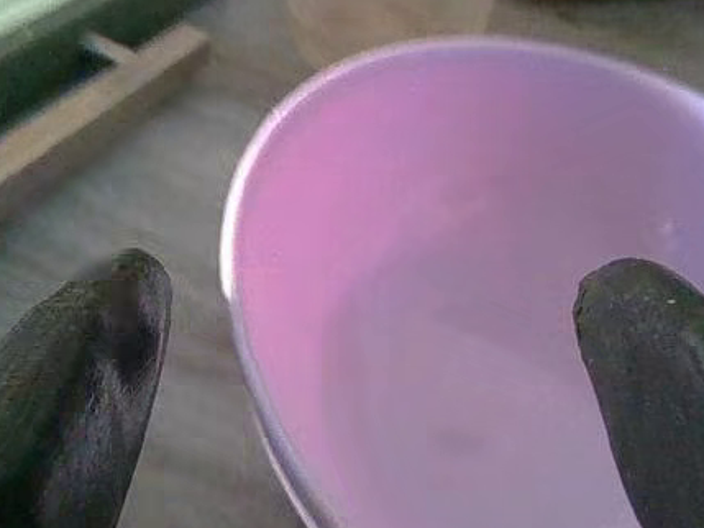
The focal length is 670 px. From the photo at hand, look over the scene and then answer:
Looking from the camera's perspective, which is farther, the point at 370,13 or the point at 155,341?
the point at 370,13

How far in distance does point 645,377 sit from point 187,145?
15.5cm

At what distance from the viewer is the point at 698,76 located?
296 mm

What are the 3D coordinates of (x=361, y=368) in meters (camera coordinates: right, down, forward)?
(0.002, 0.024, 0.154)

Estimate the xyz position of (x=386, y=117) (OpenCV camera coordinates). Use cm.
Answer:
(0.7, -3.1, 14.0)

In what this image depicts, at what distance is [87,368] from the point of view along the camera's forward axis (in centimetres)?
6.9

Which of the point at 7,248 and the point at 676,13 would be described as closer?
the point at 7,248

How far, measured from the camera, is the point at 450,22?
0.233 meters

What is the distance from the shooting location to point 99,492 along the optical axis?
7.3 cm

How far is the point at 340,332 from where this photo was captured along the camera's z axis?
0.155 meters

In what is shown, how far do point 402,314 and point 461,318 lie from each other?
0.015 metres

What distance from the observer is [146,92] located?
0.206 metres

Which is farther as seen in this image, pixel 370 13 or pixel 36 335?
pixel 370 13

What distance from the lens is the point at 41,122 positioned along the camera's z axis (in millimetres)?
186

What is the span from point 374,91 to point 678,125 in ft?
0.217

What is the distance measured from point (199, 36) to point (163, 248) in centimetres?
9.2

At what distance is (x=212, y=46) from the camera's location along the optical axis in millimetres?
238

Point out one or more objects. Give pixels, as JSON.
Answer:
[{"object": "lilac bowl", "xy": [519, 322]}]
